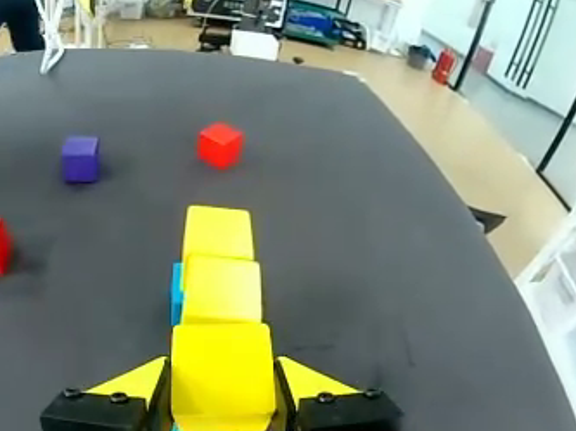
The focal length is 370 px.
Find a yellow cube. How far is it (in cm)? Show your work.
Position in the image: (222, 293)
Opposite edges: (185, 289), (260, 289)
Size in pixels = 260 - 185 = 75 px
Physical size: about 2.9 cm
Distance from the camera = focal length * physical size / size in pixels = 370 * 2.9 / 75 = 14.3 cm
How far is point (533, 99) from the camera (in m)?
2.614
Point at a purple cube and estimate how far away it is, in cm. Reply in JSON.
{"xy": [80, 147], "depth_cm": 28.9}
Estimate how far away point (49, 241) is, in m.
0.252
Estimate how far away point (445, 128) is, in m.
2.656
